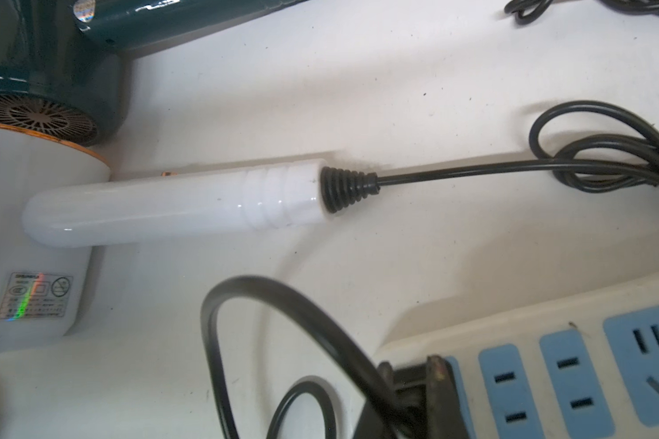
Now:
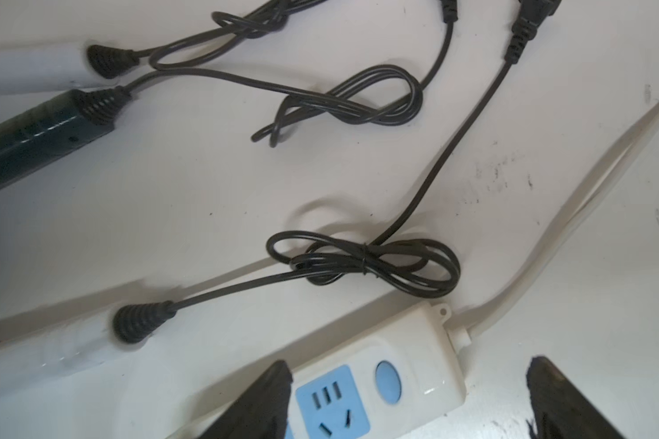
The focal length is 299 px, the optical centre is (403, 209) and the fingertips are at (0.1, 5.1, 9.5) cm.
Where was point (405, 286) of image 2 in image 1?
out of view
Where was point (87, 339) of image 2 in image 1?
[293, 187]
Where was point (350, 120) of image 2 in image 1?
[629, 8]
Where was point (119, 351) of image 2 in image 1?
[321, 212]
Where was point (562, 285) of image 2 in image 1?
out of view
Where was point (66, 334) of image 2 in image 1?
[270, 176]
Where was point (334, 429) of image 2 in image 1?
out of view
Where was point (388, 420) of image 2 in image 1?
out of view
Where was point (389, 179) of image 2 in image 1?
out of view
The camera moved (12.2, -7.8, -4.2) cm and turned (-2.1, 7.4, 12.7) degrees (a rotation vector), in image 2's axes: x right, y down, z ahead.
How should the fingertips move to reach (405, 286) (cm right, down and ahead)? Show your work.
In image 1: out of view, so can't triangulate
Estimated depth ≈ 18.9 cm
Right of the camera ≈ 0.1 cm
Down from the camera ≈ 4.6 cm
Offset = (right, down, depth) - fingertips = (0.1, 4.6, 18.9) - (0.1, 5.1, 9.5) = (0.0, -0.5, 9.4) cm
Would the fingertips close on that exact spot? no
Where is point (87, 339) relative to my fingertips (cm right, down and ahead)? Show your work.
In image 1: (293, 187)
Lens distortion: small
With the camera's turn undone = (293, 187) rotated by (2.1, -7.4, -12.7) degrees = (243, 205)
Disparity in x = 243 - 87 = 156 px
Pixels from centre = 243 - 403 = -160 px
Depth = (focal length * move right - pixels from centre * move ahead) / disparity = (299 * 12.2 - (-160) * (-4.2)) / 156 = (3647.8 - 672) / 156 = 2975.8 / 156 = 19.1 cm
Right of the camera ≈ -20.3 cm
Down from the camera ≈ 7.8 cm
Offset = (right, down, depth) - fingertips = (-20.3, 7.8, 19.1) - (0.1, 5.1, 9.5) = (-20.4, 2.7, 9.6) cm
Would the fingertips close on that exact spot? no
